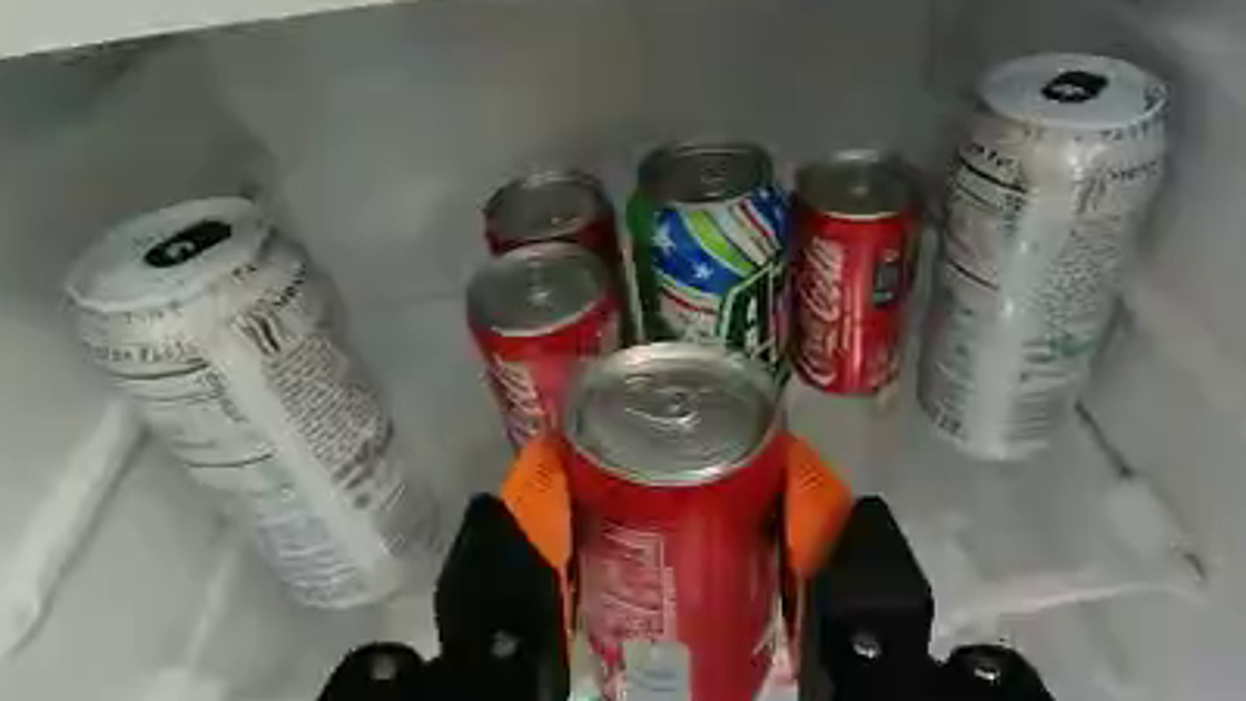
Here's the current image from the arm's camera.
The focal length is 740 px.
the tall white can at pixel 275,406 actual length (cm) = 16
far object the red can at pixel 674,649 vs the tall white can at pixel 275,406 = tall white can
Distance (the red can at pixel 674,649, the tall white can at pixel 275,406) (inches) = 6
